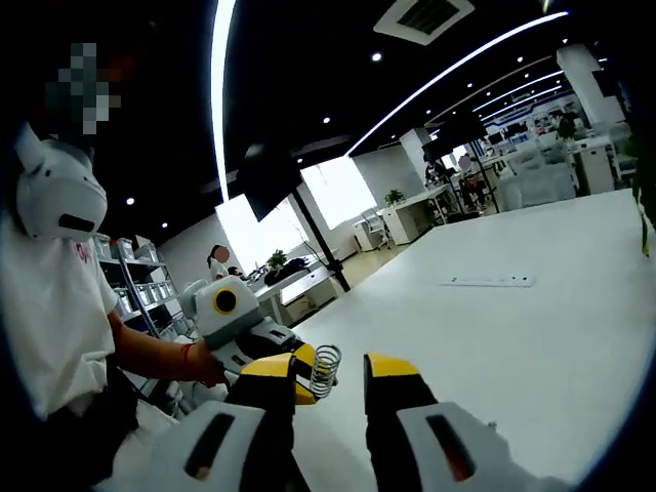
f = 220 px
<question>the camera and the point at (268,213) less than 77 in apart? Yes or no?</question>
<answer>Yes</answer>
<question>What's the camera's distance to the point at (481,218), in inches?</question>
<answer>Somewhere near 35.6 in.</answer>
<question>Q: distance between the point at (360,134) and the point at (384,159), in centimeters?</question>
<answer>Approximately 160.6 cm.</answer>
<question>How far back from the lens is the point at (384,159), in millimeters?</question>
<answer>Around 6001 mm.</answer>
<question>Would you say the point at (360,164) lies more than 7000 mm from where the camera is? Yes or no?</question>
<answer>No</answer>
